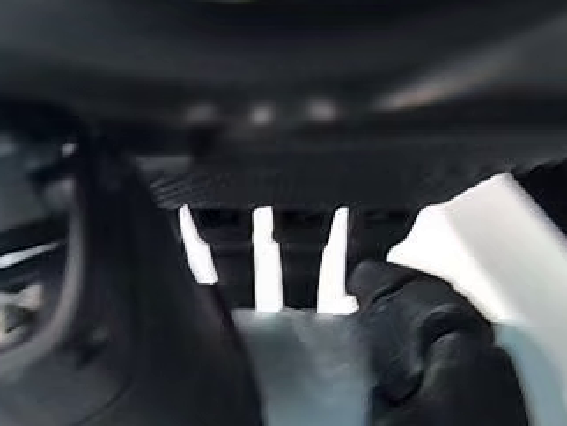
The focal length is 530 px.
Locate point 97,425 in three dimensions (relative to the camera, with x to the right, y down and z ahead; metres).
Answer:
(-0.020, 0.023, 0.055)

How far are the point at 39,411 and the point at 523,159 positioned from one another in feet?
0.206

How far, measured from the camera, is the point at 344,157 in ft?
0.208

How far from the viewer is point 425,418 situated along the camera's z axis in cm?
10.1

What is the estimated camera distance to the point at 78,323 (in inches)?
1.91

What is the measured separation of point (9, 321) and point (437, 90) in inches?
1.87

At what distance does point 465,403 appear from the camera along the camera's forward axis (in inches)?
3.95

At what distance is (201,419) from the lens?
66 millimetres

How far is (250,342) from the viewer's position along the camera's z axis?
10.9 cm

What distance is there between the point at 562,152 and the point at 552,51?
1.8 cm

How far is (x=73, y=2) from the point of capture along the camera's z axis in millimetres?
46

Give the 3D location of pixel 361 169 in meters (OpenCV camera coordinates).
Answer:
(0.010, -0.005, 0.067)

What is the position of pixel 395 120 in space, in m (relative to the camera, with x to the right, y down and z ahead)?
(0.012, -0.010, 0.058)

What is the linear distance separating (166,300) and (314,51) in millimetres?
30

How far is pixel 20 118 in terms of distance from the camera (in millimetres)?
53

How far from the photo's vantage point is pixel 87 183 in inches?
2.01
